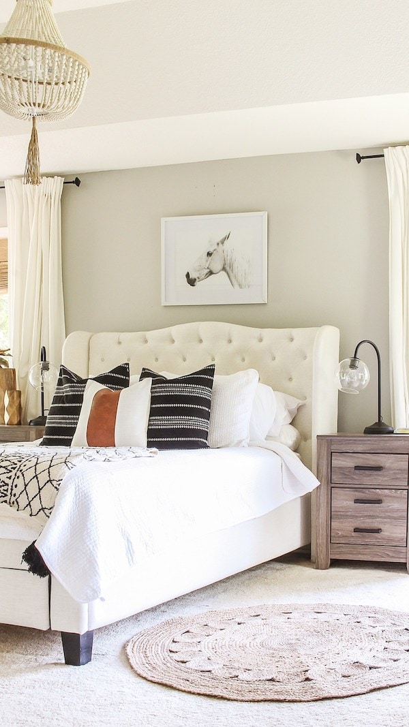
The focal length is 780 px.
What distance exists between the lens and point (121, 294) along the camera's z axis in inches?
191

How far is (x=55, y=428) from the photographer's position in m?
3.84

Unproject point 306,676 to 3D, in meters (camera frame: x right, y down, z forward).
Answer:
(0.29, 0.90, 2.23)

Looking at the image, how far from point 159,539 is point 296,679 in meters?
0.65

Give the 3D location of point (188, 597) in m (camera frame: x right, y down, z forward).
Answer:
(-0.07, 0.96, 3.18)

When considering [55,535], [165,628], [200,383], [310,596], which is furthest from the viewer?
[200,383]

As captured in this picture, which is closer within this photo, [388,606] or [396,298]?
[388,606]

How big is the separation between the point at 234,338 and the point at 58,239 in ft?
4.55

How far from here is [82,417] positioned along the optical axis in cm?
372

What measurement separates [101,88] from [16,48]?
1587mm

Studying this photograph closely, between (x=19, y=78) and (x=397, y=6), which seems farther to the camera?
(x=397, y=6)

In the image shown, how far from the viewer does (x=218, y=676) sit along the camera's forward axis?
7.35ft

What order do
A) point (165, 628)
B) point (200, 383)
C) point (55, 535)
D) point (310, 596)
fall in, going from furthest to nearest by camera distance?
point (200, 383) > point (310, 596) > point (165, 628) > point (55, 535)

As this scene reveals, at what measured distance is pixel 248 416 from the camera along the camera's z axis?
3783mm

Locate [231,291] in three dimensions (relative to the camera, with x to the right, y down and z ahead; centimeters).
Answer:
(16, -42, 455)

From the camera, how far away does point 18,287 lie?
497 cm

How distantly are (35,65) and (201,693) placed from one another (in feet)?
6.49

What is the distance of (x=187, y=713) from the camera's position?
1.99 m

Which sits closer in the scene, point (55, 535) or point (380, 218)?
point (55, 535)

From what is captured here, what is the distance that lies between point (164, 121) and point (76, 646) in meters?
2.63

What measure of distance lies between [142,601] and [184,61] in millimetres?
2614

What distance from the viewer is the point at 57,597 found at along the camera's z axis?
2330 millimetres

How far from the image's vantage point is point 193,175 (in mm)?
4676
